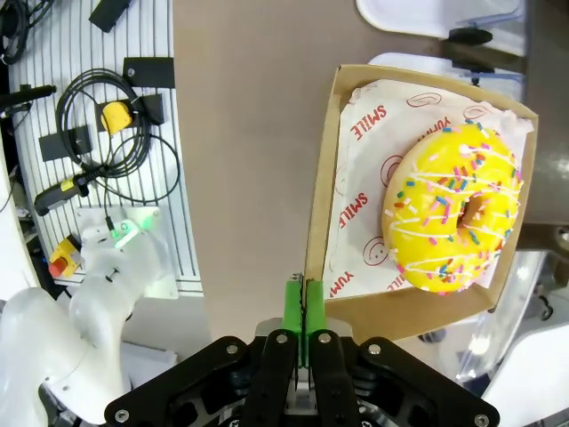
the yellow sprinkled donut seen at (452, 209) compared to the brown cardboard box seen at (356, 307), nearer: The yellow sprinkled donut
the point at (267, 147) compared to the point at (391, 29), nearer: The point at (391, 29)
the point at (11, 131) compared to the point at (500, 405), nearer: The point at (11, 131)
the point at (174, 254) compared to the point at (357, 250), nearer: The point at (357, 250)
